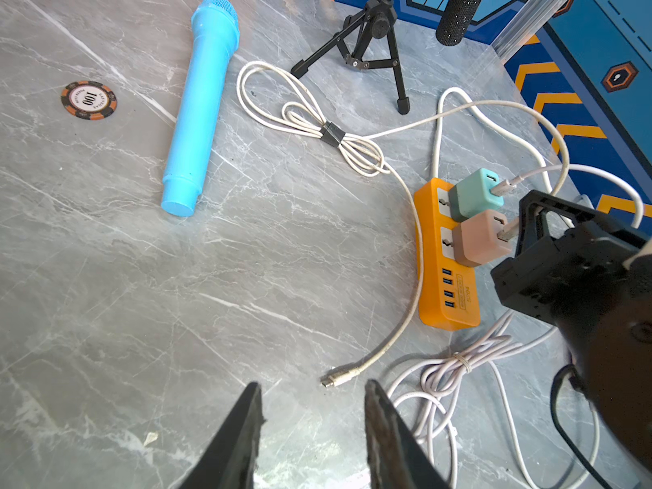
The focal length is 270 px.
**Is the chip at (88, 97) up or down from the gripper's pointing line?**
up

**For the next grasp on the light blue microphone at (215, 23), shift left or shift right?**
left

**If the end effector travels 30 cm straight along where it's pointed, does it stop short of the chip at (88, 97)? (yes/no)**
no

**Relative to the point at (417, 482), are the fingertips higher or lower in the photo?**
higher

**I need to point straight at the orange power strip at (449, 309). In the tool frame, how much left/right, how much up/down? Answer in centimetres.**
13.0 cm to the right / 8.8 cm down

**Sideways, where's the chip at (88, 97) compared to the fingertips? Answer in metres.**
0.201 m to the left

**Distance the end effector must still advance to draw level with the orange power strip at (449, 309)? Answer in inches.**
5.7 in

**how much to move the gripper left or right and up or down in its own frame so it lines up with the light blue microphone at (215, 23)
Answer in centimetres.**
9.9 cm to the left / 14.6 cm up

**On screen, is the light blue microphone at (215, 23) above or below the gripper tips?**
above

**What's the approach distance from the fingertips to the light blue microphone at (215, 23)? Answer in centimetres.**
27.6 cm

